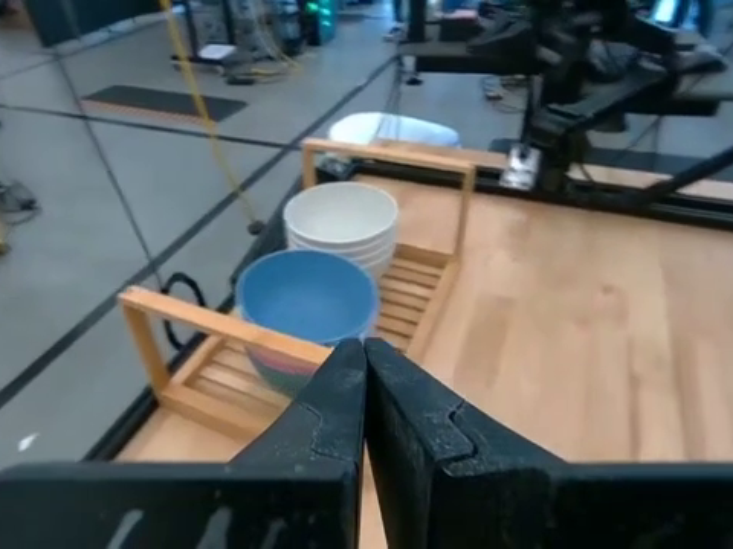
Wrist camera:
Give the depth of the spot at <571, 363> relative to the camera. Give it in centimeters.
about 61.6 cm
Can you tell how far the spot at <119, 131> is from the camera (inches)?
about 129.4 in
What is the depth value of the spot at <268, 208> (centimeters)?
about 250.9 cm
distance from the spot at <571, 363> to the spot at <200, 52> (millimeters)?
about 4676 mm
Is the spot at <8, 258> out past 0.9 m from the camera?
yes
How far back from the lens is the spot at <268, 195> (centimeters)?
about 260.7 cm
